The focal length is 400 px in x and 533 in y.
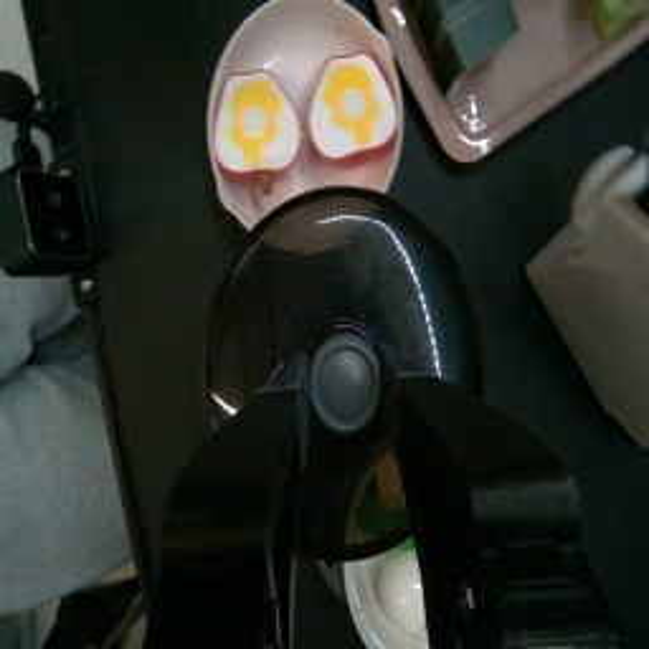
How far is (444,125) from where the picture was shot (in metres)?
0.260

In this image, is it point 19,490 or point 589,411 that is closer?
point 589,411

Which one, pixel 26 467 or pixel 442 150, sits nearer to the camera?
pixel 442 150

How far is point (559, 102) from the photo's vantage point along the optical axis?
259 millimetres

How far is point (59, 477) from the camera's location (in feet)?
1.319

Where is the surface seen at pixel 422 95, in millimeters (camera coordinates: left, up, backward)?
(-63, 112, -260)

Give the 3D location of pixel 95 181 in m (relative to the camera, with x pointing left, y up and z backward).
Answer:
(0.173, 0.079, -0.294)

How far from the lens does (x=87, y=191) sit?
0.294m

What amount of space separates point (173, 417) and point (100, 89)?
7.51 inches

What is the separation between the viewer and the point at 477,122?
264mm

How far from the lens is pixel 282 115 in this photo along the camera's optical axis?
248 millimetres

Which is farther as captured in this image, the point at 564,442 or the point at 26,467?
the point at 26,467

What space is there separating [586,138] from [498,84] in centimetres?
6.7

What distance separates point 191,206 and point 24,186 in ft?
0.327

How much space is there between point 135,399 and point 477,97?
286 mm

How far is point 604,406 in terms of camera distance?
25.5cm

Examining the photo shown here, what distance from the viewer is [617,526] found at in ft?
0.858
